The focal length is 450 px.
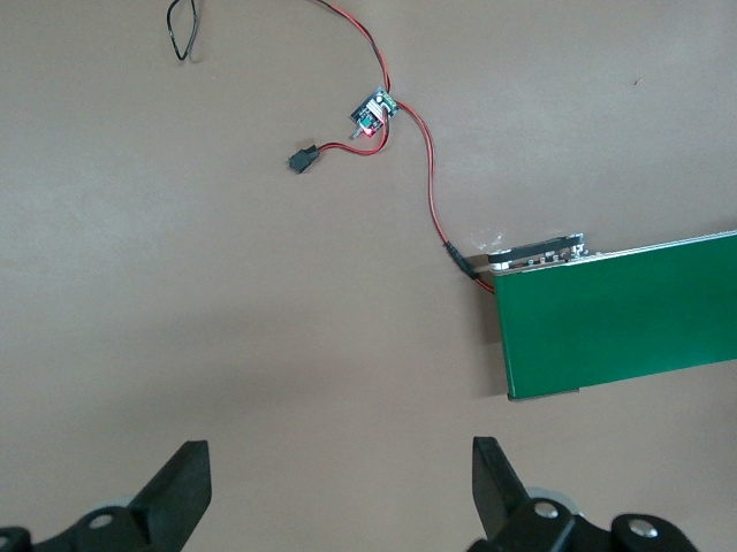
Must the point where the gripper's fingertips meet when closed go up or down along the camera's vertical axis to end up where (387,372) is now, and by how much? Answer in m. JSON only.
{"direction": "down", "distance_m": 0.057}

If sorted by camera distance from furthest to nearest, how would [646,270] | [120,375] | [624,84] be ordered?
[120,375] → [624,84] → [646,270]

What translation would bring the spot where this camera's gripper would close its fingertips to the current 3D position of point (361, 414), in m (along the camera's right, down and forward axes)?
(-0.004, 0.115, 0.429)

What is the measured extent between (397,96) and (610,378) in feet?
1.370

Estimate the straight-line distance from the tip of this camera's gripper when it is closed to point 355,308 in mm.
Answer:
409

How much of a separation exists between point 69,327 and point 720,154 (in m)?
0.852

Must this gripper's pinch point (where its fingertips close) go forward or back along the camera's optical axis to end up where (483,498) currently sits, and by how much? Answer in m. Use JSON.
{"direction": "back", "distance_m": 0.028}

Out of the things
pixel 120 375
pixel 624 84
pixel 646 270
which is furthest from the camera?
pixel 120 375

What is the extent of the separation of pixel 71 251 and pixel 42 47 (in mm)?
239

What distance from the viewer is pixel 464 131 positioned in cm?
54.3

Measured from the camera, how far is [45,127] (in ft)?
1.747

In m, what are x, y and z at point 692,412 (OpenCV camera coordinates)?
(0.436, 0.179, 0.602)

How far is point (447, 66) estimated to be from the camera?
0.532m

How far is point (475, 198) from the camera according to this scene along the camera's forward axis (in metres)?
0.556

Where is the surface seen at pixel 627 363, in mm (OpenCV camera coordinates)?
(295, 96, 513)

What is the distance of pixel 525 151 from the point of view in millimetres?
548

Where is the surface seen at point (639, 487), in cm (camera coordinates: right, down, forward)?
(37.2, 28.7, 61.5)

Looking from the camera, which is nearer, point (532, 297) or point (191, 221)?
point (532, 297)

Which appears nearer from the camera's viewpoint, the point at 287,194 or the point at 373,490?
the point at 287,194

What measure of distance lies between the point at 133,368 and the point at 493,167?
1.732 ft

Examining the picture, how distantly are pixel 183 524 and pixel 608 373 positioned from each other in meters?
0.508

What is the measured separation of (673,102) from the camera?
1.780 ft

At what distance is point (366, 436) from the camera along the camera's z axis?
1.960 feet

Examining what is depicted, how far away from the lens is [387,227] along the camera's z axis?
1.832ft

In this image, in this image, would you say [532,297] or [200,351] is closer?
[532,297]

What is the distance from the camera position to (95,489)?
60.1 cm

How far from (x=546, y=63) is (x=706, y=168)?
0.796 feet
